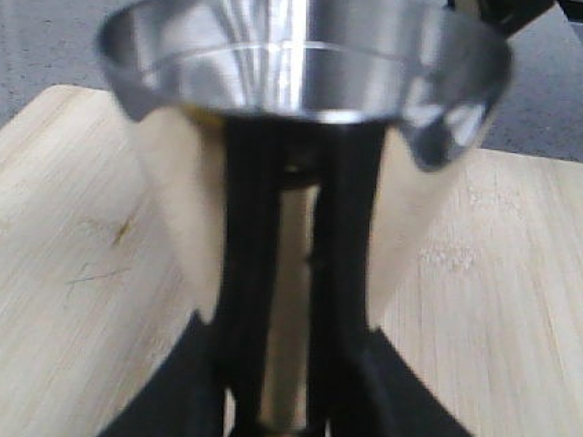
**Question:** What translation of the gripper, in its own frame, lands the fingertips on the jigger?
[A] 0.2 centimeters to the right / 5.5 centimeters down / 4.0 centimeters back
[B] 0.2 centimeters to the right / 5.5 centimeters up / 4.0 centimeters back
**Answer:** B

**Question:** What's the distance from the claw tips to the wooden board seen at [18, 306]?
[A] 12.1 centimeters
[B] 8.4 centimeters
**Answer:** A

